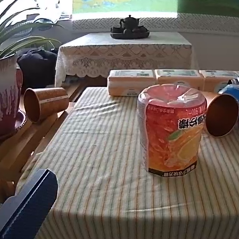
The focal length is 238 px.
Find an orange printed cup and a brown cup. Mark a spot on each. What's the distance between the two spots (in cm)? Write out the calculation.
Orange printed cup: pixel (172, 131), depth ≈ 26.0 cm
Brown cup: pixel (223, 114), depth ≈ 38.4 cm
Offset in the image plane ≈ 9.4 cm
Depth offset = 38.4 - 26.0 = 12.4 cm
Straight-line distance = sqrt(offset in the image plane^2 + depth offset^2) = sqrt(9.4^2 + 12.4^2) = 15.6 cm
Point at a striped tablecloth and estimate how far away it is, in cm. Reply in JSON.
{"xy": [114, 186], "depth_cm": 27.0}
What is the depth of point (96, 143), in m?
0.35
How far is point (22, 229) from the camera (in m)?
0.07
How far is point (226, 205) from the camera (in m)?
0.24
